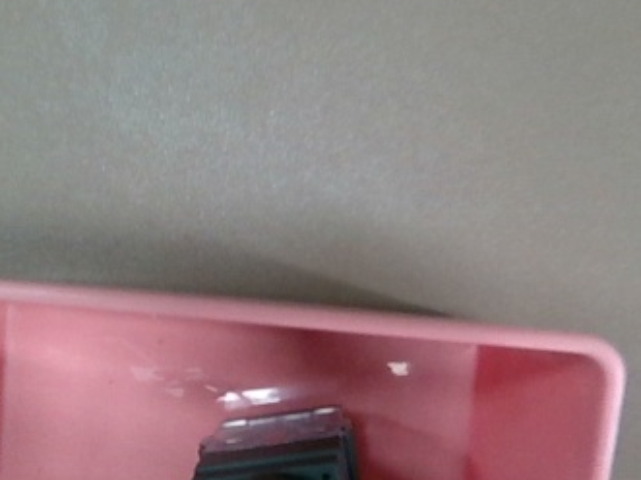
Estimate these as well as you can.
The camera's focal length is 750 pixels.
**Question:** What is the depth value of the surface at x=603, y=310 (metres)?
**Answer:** ~0.205 m

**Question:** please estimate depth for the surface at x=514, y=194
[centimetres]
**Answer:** ~20.2 cm

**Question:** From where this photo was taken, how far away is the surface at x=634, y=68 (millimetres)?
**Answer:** ~202 mm

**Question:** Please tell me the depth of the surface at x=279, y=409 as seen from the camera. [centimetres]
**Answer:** ~20.1 cm

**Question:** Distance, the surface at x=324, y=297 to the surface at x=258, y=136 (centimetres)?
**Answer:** ~4.6 cm

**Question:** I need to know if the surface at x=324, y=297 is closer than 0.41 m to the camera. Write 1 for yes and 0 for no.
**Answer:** 1

